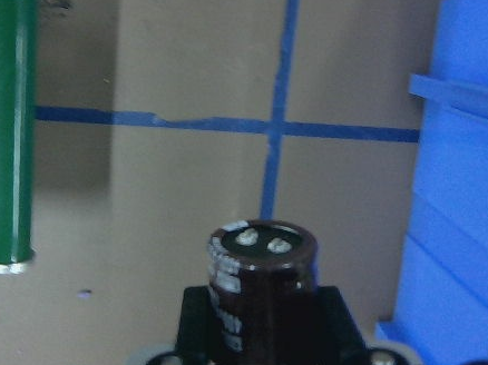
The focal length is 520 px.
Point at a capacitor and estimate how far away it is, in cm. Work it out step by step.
Pixel: (262, 260)
Opposite edges: (212, 307), (316, 308)
Size in the image = √((316 - 212)² + (308 - 307)²) = 104 px
True size ≈ 2.7 cm
Distance = focal length · true size / size in the image = 520 · 2.7 / 104 = 13.5 cm
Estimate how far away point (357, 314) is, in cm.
38.9
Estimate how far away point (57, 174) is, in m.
0.345
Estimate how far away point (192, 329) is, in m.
0.124
